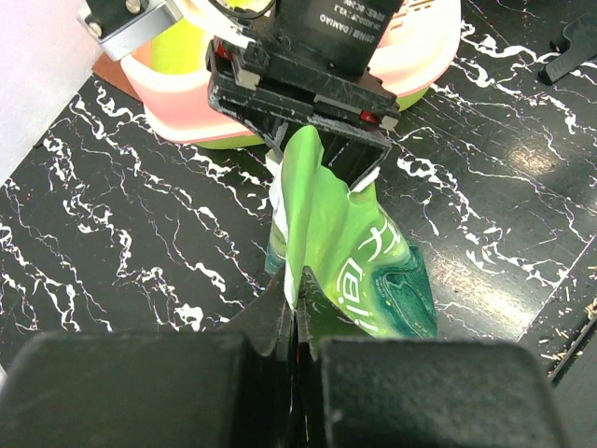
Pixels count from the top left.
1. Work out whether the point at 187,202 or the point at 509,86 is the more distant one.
The point at 187,202
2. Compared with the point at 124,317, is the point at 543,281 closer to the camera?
Yes
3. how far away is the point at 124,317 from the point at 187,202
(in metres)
About 0.170 meters
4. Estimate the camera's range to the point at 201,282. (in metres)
About 0.448 meters
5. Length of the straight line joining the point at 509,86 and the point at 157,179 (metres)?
About 0.455 meters
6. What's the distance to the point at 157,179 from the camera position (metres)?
About 0.504 meters
